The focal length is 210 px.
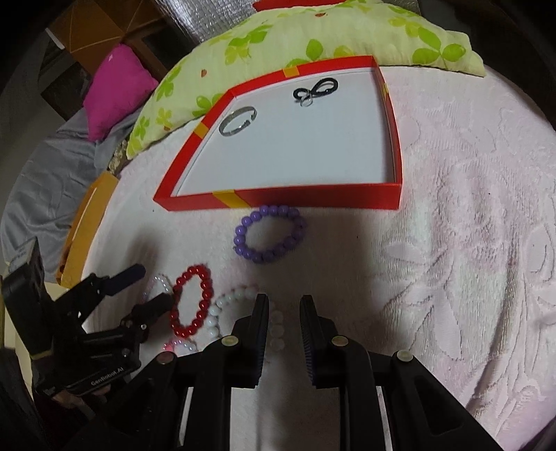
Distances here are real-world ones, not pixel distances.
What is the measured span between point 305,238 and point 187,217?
0.501 feet

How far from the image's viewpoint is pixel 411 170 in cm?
14.8

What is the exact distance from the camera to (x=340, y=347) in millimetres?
73

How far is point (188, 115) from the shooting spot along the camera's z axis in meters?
0.377

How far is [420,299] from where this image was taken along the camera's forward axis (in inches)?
4.35

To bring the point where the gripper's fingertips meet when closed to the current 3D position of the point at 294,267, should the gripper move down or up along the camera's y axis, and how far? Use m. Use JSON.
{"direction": "up", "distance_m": 0.020}

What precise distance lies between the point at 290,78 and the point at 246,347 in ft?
1.244

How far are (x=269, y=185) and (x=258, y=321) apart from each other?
13.5 centimetres

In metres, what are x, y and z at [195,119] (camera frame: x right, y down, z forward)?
(-0.197, -0.284, 0.397)

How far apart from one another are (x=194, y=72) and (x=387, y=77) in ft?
1.230

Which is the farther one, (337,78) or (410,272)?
(337,78)

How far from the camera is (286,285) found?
151mm

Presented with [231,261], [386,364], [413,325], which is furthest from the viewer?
[231,261]

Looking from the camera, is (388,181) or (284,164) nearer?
(388,181)

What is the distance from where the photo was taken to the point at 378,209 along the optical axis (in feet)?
0.479

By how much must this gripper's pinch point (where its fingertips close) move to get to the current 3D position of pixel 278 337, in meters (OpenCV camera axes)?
(-0.003, 0.027, 0.008)

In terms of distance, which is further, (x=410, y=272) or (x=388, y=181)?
(x=388, y=181)

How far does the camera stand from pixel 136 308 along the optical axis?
0.473 ft

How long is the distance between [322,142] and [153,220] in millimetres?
253

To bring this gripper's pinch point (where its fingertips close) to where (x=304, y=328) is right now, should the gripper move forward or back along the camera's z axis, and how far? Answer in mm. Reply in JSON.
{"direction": "back", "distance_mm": 32}

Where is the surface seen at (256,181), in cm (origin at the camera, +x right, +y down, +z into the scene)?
(-2.5, -6.2, 20.3)

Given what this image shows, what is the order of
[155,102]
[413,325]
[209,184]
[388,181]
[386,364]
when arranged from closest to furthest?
[386,364] < [413,325] < [388,181] < [209,184] < [155,102]

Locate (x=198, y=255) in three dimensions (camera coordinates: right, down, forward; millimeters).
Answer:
(-82, 11, 200)

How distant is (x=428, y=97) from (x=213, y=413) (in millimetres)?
339

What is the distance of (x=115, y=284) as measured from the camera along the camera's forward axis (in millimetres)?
175

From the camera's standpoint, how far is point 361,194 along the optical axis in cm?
13.4

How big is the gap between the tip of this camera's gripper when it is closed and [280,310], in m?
0.019
